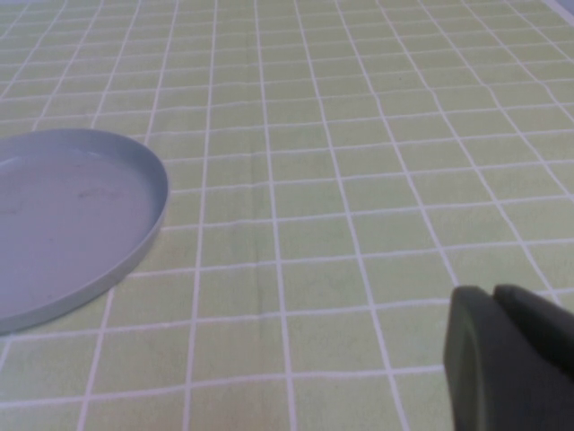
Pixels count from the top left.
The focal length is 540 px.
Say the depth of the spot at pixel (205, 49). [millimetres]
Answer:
551 millimeters
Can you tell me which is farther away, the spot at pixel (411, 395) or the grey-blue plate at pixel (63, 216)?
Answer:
the grey-blue plate at pixel (63, 216)
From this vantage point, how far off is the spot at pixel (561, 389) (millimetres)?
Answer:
75 millimeters
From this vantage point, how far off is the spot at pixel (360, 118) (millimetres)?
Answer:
444 millimeters
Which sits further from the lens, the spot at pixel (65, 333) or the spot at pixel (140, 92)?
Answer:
the spot at pixel (140, 92)
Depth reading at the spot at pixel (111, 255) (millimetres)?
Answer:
340 millimeters
